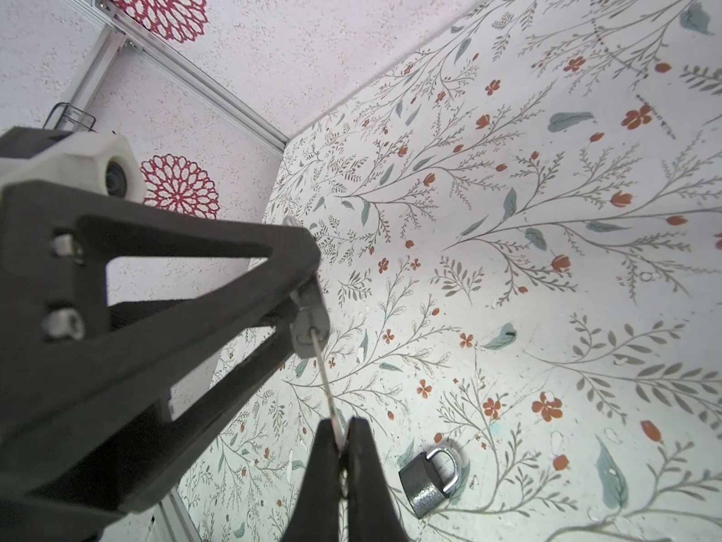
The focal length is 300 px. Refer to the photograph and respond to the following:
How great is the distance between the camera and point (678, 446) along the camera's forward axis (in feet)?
0.543

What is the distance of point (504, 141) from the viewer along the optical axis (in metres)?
0.296

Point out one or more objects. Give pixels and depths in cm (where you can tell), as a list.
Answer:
- keyhole (307, 334): 10.4 cm
- thin key (323, 371)

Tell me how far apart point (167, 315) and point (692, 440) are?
241 mm

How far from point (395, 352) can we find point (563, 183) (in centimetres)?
19.7

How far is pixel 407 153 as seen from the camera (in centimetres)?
39.2

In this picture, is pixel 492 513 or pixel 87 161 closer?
pixel 87 161

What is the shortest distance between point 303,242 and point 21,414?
0.070 m

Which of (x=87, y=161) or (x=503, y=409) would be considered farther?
(x=503, y=409)

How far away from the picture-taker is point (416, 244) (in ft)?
1.089

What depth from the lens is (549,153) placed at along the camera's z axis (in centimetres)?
26.2

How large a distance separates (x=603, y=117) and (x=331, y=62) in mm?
474

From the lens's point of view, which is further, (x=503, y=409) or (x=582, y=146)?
(x=582, y=146)

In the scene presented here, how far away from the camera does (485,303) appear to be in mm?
259

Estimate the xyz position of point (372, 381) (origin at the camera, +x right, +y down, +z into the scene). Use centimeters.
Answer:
(1.0, 10.5, 31.2)

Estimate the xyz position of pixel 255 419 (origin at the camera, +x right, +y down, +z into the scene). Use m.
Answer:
(-0.154, 0.201, 0.434)

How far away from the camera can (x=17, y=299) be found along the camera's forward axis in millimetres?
55

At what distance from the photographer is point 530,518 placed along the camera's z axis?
195 mm
